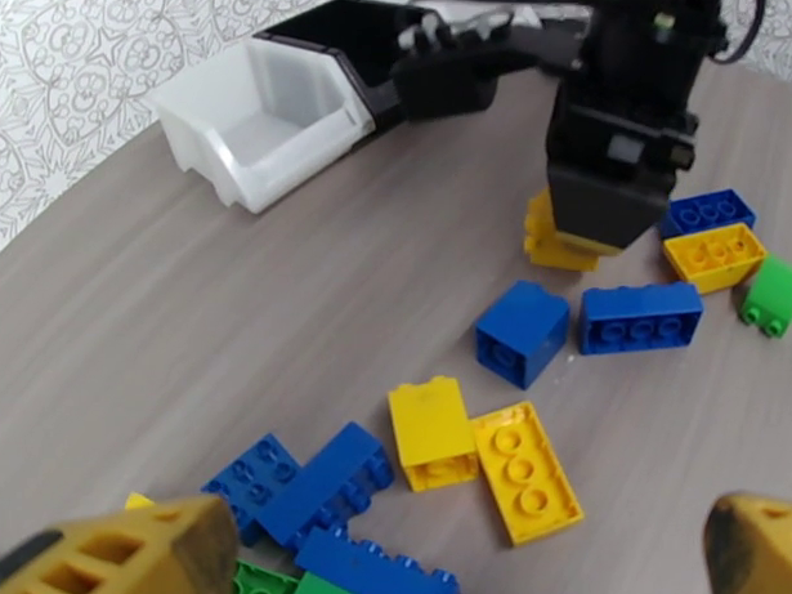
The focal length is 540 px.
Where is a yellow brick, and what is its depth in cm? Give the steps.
Location: (432, 427)
Endpoints: (396, 441), (469, 425)
Apparent span = sqrt((469 - 396)^2 + (441 - 425)^2) = 75 px
Real span: about 3.2 cm
Distance = focal length * real span / apparent span = 540 * 3.2 / 75 = 23.0 cm
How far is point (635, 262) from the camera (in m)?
0.322
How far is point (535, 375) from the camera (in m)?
0.267
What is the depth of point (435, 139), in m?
0.431
